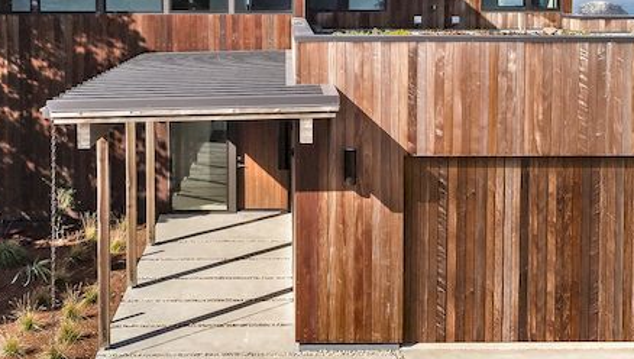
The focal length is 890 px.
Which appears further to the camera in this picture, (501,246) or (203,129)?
(203,129)

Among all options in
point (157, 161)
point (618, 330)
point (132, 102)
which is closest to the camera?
point (132, 102)

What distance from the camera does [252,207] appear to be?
15819mm

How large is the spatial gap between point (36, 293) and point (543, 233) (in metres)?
6.49

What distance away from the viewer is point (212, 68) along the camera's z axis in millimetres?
11842

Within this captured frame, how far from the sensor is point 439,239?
32.1ft

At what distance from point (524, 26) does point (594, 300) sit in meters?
9.02

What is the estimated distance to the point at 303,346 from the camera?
9.77m

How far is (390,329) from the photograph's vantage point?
9766 mm

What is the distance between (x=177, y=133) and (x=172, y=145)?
21 cm

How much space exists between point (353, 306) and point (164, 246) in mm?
4723

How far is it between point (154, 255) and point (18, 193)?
3696 mm

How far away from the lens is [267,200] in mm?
15809

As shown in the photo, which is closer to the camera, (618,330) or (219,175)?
(618,330)

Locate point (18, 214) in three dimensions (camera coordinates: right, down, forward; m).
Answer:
(-5.17, 0.60, 15.44)

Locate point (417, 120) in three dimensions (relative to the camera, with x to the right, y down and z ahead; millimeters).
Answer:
(1074, -634, 9503)

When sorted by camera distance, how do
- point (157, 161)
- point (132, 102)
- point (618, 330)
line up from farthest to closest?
point (157, 161) > point (618, 330) > point (132, 102)

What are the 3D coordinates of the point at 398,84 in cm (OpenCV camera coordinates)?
(87, -102, 944)

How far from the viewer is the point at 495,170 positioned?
9.75 m

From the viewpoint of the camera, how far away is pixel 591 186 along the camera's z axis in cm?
981

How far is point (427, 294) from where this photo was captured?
388 inches

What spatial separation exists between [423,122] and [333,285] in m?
1.99

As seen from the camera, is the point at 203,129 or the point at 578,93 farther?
the point at 203,129
